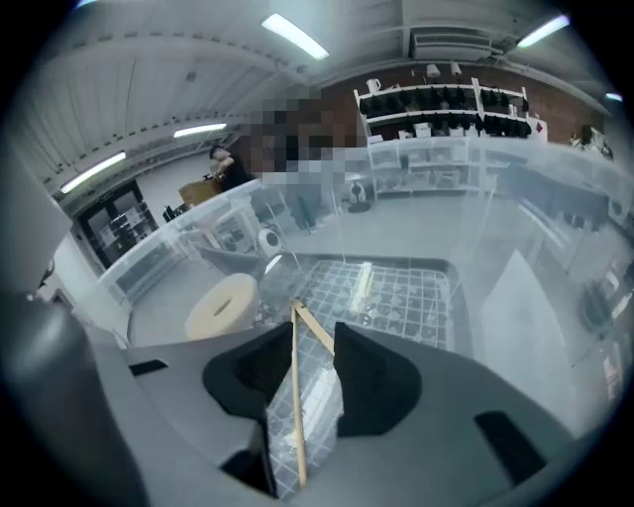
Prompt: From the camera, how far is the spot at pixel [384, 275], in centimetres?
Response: 36.6 cm

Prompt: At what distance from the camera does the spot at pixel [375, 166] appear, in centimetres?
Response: 27.2 cm

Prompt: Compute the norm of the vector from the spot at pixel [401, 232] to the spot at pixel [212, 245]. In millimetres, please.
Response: 400 mm

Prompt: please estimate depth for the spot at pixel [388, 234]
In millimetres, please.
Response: 349 mm

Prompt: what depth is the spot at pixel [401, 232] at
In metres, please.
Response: 0.328 m

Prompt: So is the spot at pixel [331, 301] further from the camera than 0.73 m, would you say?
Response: no

